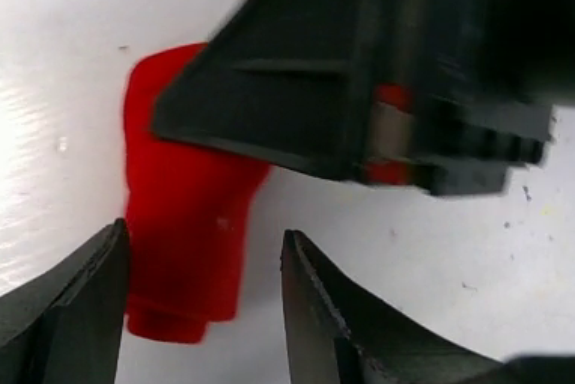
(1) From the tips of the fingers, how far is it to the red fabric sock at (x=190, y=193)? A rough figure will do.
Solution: about 24 mm
